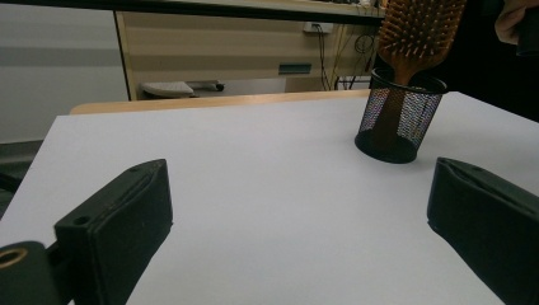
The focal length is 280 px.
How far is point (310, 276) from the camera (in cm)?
19.9
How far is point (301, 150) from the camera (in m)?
0.354
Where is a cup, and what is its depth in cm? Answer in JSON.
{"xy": [401, 107], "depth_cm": 31.5}
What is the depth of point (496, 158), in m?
0.388
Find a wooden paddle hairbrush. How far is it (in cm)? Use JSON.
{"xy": [420, 24], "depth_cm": 31.1}
